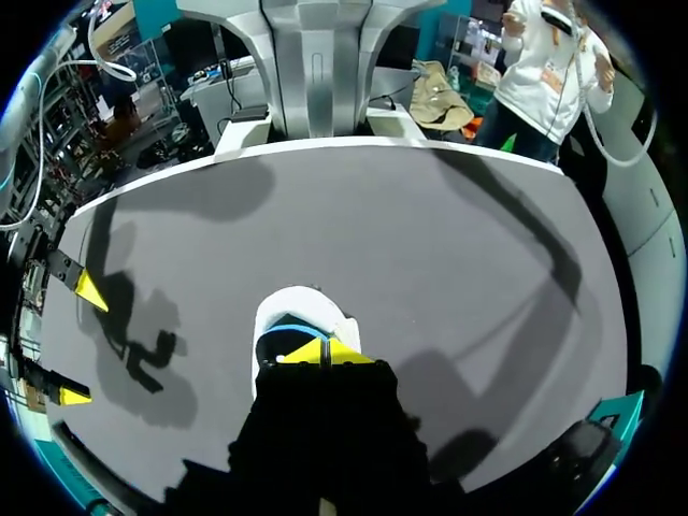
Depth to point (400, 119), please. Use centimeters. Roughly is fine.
Around 81 centimeters.
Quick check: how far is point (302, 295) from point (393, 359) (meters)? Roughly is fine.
I'd say 0.14 meters.
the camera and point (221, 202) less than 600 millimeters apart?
Yes
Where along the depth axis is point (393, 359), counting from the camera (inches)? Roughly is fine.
9 inches or so.
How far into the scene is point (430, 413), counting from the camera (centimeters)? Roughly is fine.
19 centimeters or so.
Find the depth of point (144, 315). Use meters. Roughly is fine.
0.23 meters or so.
